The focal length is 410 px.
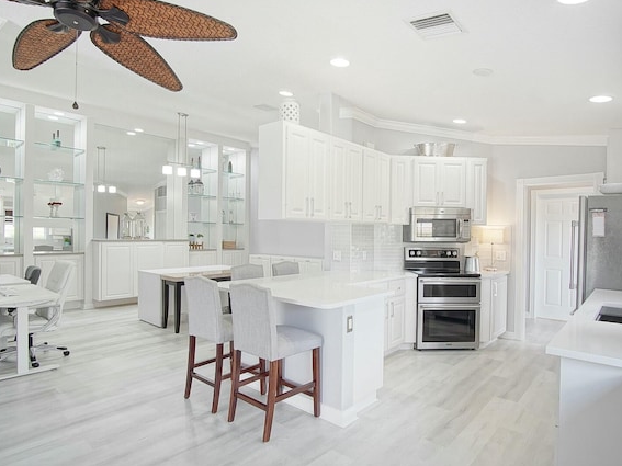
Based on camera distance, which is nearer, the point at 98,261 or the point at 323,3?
the point at 323,3

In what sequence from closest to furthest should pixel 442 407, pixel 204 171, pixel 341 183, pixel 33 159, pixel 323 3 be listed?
1. pixel 323 3
2. pixel 442 407
3. pixel 341 183
4. pixel 33 159
5. pixel 204 171

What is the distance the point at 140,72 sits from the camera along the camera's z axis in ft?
7.81

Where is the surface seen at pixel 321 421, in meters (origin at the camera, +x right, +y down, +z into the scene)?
(0.08, 1.30, 2.84)

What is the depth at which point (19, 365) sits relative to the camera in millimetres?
3620

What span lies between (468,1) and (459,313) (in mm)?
3214

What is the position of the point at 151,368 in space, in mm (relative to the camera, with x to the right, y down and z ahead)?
(-1482, 1270, 3872)

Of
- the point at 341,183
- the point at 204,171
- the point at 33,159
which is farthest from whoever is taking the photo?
the point at 204,171

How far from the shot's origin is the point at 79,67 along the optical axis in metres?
4.59

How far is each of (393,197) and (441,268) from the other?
1.09 metres

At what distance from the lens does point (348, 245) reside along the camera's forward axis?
4.42 meters

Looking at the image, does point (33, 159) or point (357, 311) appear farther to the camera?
point (33, 159)

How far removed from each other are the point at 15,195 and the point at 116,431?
15.6ft

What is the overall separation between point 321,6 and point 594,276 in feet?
10.4

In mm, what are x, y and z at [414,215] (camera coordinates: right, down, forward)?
(1249, -212, 4934)

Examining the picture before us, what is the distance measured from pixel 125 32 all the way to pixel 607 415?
9.06ft

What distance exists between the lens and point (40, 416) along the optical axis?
2.90 metres

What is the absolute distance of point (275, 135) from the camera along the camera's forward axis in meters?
3.49

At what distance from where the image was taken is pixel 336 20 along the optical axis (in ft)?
9.05

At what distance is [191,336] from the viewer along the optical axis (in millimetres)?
3162

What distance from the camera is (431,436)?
104 inches

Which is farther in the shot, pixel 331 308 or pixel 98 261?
pixel 98 261

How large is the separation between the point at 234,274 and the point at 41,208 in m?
4.35
